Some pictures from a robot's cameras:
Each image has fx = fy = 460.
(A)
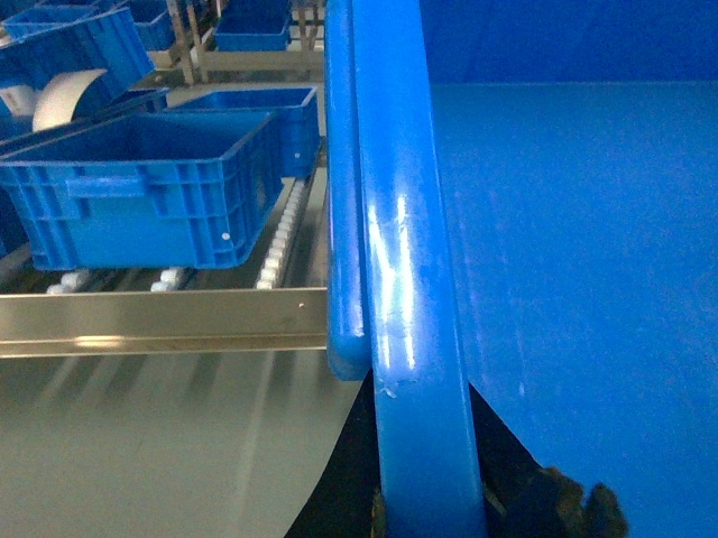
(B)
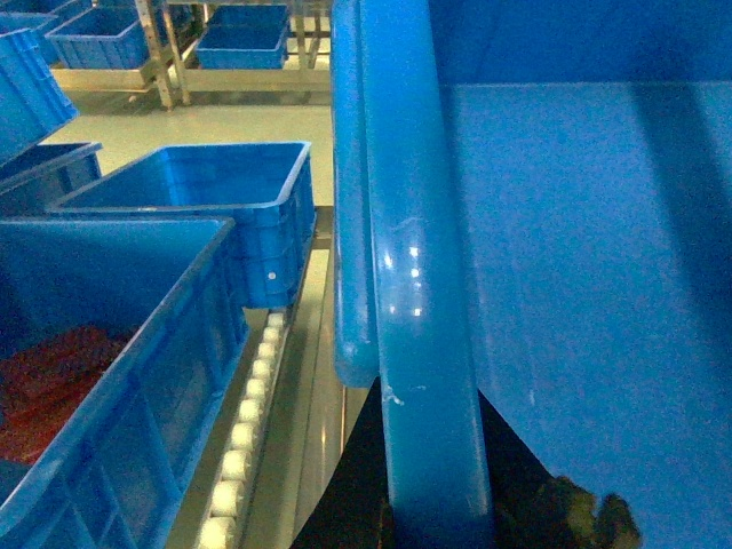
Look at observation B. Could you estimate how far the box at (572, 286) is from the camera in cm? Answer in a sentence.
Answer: In camera coordinates, the box at (572, 286) has a depth of 25.0cm.
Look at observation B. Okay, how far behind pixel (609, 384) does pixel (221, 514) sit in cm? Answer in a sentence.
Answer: Along the optical axis, pixel (221, 514) is offset behind pixel (609, 384) by 17.9cm.
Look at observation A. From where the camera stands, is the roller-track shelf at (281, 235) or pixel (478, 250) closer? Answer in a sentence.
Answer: Of the two, the roller-track shelf at (281, 235) and pixel (478, 250), the one nearest the camera is pixel (478, 250).
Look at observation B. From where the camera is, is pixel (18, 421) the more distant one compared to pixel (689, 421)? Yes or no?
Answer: yes
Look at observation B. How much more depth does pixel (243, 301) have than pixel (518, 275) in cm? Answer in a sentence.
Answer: The depth gap between pixel (518, 275) and the farther pixel (243, 301) is 40.7cm.
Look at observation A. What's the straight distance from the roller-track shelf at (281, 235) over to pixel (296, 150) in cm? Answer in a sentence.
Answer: From the roller-track shelf at (281, 235) to pixel (296, 150) it is 22.9cm.
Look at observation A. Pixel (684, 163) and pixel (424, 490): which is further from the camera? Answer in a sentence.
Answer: Comparing pixel (424, 490) and pixel (684, 163), the more distant object is pixel (684, 163).
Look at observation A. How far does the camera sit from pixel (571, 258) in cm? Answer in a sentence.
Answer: The range from the camera to pixel (571, 258) is 24.9cm.
